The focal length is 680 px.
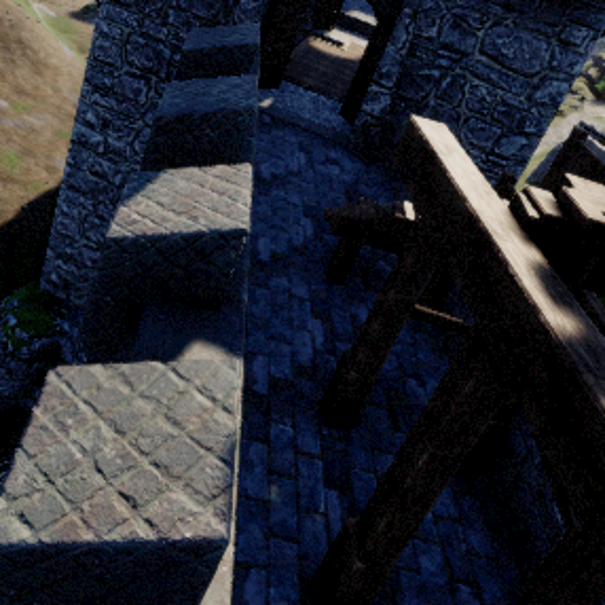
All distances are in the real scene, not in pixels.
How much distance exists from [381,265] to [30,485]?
7339 millimetres

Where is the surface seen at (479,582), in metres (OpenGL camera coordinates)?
(1.52, -2.40, -6.83)

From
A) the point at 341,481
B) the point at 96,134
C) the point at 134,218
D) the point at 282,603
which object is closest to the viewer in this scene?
the point at 282,603

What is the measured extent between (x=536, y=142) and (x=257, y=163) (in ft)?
19.1

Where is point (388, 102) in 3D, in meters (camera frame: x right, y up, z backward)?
(1.74, 4.11, -13.58)

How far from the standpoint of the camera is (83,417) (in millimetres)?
4353

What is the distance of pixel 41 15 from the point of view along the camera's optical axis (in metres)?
42.8

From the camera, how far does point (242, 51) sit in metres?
10.9

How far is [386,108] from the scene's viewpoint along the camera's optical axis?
13652mm

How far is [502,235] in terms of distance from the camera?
3697mm

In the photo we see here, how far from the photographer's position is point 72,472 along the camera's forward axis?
13.2ft

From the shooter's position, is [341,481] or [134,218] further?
[341,481]

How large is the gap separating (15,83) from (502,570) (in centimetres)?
3195

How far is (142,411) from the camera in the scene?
438 cm

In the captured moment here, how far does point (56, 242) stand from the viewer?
17.5 m

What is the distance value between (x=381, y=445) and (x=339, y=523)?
118 cm

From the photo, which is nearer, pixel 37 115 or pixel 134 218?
pixel 134 218

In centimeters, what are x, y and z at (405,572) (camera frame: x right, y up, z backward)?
(84, -226, -658)

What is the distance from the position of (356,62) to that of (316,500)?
50.5 ft

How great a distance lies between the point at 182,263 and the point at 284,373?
7.23 feet

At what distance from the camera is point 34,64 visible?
33.0m

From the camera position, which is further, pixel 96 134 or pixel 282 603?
pixel 96 134

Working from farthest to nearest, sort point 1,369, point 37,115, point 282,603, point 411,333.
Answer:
point 37,115, point 1,369, point 411,333, point 282,603
